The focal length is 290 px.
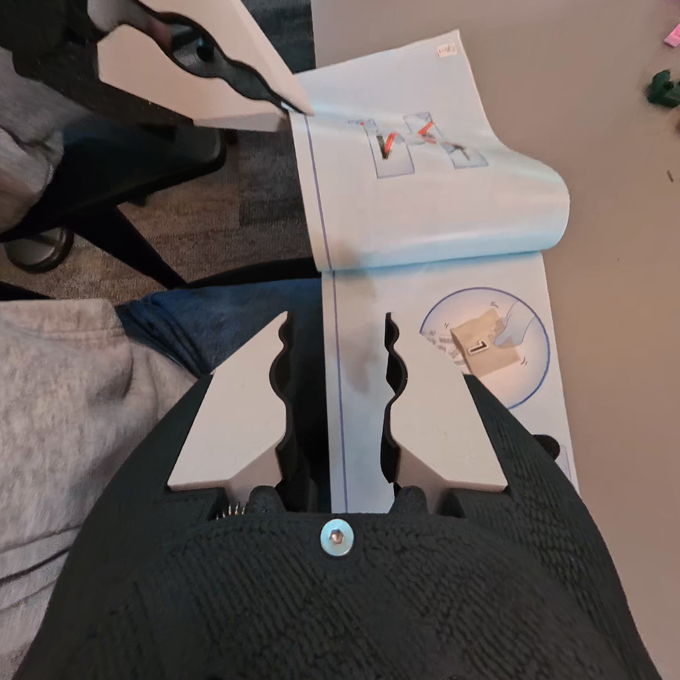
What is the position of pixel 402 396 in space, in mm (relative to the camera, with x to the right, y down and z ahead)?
(18, 17, 84)

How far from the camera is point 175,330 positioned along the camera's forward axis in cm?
29.8

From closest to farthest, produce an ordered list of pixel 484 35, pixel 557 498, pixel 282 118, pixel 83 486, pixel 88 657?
pixel 88 657
pixel 557 498
pixel 83 486
pixel 282 118
pixel 484 35

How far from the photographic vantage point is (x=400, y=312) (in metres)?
0.169

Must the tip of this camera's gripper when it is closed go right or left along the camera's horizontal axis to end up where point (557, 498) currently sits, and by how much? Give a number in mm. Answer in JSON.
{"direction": "right", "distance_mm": 46}

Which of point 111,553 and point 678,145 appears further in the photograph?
point 678,145

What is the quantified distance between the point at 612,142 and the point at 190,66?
1495 mm

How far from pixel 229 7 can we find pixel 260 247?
33.76 inches

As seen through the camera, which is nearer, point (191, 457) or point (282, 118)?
point (191, 457)

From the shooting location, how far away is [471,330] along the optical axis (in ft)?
0.537

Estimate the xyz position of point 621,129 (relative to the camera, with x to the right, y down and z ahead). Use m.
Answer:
(0.172, -0.129, 0.174)

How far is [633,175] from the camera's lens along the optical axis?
0.169 m

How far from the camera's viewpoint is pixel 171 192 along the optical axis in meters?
1.011

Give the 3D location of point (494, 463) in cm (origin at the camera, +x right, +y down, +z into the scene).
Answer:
(3.6, 2.9, 6.6)

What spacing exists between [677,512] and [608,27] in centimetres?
29.2

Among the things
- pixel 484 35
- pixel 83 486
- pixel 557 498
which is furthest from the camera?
pixel 484 35

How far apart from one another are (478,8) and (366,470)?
12.32 inches

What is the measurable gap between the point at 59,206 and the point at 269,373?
0.903 feet

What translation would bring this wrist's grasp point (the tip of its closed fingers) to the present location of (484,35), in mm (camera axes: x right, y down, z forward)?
(98, -192, 39)

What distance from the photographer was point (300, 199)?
96.7 cm

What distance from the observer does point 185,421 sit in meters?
0.077

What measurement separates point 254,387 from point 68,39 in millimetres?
182

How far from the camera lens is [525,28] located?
19.1 centimetres

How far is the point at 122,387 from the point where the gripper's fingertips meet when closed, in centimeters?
13.9

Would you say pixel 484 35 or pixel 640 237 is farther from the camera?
pixel 484 35

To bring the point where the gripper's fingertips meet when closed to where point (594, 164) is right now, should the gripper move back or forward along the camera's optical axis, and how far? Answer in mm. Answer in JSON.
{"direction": "forward", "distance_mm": 19}

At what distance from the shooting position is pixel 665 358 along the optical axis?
15.3cm
